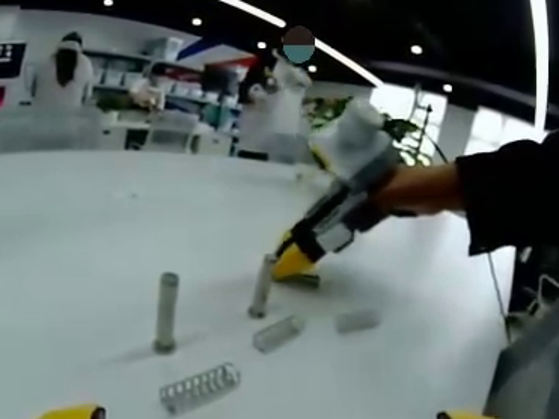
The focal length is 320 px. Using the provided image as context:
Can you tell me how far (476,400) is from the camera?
0.210 metres

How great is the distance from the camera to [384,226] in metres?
0.805

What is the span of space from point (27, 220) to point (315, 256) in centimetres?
38.7

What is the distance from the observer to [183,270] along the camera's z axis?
328 millimetres

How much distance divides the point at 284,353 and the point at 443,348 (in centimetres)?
18.6

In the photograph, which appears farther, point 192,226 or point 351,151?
point 192,226

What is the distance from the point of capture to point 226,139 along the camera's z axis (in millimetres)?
3777

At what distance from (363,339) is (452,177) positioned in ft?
0.628

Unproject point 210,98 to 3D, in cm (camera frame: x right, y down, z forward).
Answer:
(-108.8, -180.4, 484.0)

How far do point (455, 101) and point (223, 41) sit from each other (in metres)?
4.052

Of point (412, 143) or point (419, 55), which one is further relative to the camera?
point (419, 55)

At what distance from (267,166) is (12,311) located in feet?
3.919

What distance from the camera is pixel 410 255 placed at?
0.609m

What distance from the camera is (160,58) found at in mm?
4592

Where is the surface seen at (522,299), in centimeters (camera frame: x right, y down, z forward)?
(228.9, 72.4, 227.6)

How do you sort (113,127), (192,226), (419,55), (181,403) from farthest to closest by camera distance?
(419,55)
(113,127)
(192,226)
(181,403)

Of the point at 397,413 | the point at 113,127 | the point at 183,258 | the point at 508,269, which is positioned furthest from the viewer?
the point at 113,127

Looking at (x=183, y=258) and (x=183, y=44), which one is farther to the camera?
(x=183, y=44)

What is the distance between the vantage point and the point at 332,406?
7.32 inches

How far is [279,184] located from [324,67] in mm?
5541

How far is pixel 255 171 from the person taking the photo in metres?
1.137

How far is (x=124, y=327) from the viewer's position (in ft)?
0.697

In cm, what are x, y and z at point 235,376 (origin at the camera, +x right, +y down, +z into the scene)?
(-3.0, 11.2, 19.5)
